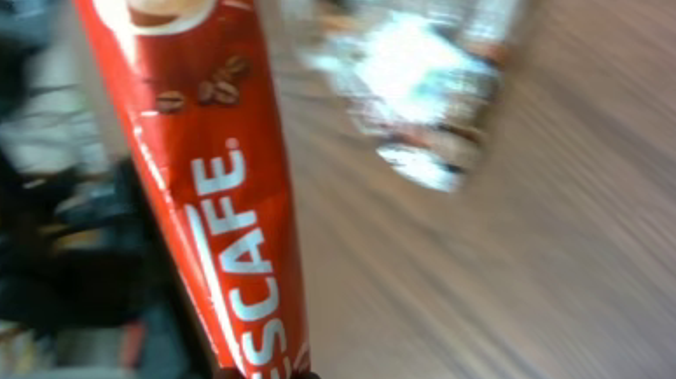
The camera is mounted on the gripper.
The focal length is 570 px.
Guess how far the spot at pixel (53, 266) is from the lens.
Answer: The photo places the spot at pixel (53, 266) at a depth of 37.4 cm.
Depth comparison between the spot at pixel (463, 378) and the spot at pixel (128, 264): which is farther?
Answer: Of the two, the spot at pixel (463, 378) and the spot at pixel (128, 264), the farther is the spot at pixel (128, 264).
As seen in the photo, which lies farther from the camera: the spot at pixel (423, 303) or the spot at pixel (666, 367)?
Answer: From the camera's viewpoint, the farther of the spot at pixel (423, 303) and the spot at pixel (666, 367) is the spot at pixel (423, 303).
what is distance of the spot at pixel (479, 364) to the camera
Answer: The depth of the spot at pixel (479, 364) is 26.9 cm.
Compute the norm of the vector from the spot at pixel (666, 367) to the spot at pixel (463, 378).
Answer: The distance of the spot at pixel (666, 367) from the spot at pixel (463, 378) is about 8.5 cm.
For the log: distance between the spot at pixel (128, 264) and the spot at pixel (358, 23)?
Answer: Measured in 3D, the distance from the spot at pixel (128, 264) to the spot at pixel (358, 23) is 26.5 cm.
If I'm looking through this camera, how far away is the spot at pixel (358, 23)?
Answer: The camera is separated from the spot at pixel (358, 23) by 31.6 cm.
